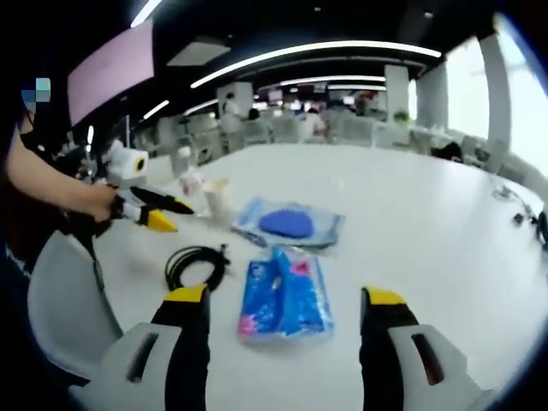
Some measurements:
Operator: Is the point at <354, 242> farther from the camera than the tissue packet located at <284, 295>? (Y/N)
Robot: Y
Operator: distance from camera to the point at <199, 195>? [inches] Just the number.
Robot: 16.2
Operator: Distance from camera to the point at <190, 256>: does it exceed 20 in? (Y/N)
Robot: N
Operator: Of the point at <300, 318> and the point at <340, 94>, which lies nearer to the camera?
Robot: point at <300, 318>
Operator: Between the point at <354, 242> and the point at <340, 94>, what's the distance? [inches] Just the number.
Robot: 222.8
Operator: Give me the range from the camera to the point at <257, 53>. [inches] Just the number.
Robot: 119.6
